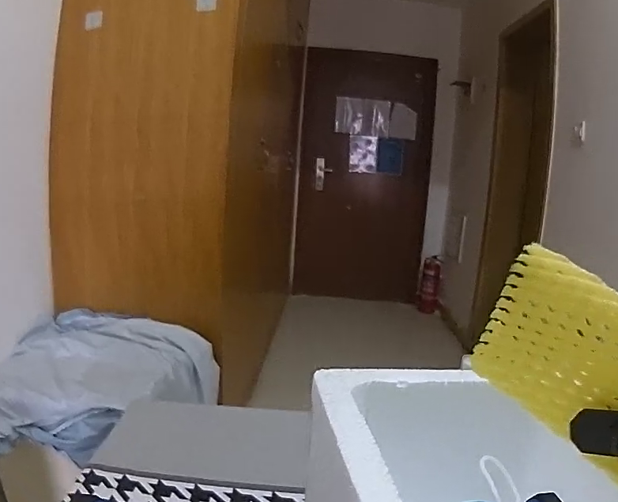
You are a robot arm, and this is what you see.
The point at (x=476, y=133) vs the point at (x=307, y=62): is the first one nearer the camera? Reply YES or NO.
YES

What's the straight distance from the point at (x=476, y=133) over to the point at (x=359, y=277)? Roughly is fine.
1.5 metres

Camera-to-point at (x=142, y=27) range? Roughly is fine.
1.3 metres

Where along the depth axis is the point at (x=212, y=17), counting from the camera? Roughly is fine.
1.3 metres

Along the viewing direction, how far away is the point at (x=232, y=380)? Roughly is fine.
1.7 metres

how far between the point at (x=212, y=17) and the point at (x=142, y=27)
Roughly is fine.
0.2 metres

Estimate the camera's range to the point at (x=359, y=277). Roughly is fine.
4.0 metres

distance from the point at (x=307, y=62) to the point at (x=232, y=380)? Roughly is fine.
2.9 metres

